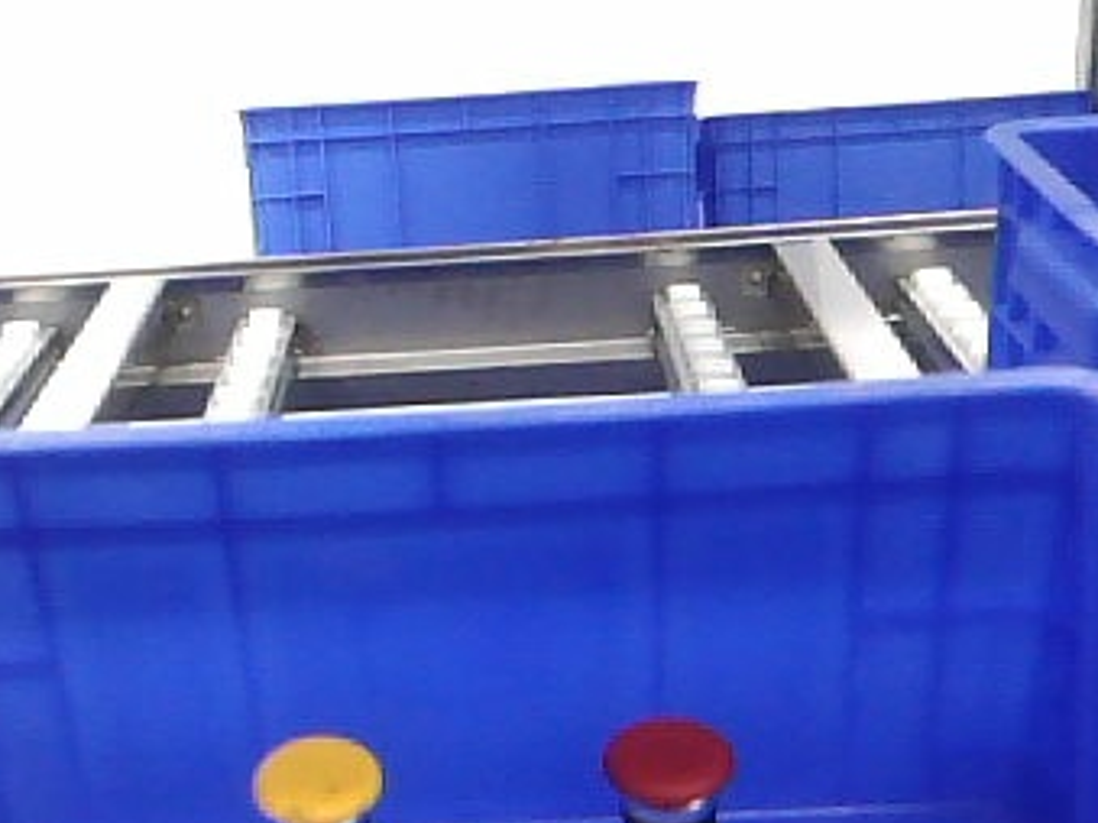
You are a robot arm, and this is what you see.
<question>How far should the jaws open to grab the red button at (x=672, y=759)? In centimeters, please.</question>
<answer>4 centimeters</answer>
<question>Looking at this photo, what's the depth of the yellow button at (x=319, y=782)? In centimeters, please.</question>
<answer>48 centimeters</answer>
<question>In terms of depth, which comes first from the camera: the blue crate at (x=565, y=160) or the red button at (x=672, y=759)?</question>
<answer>the red button</answer>
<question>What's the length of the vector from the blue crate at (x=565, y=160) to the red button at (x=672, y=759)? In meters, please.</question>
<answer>1.14 meters</answer>
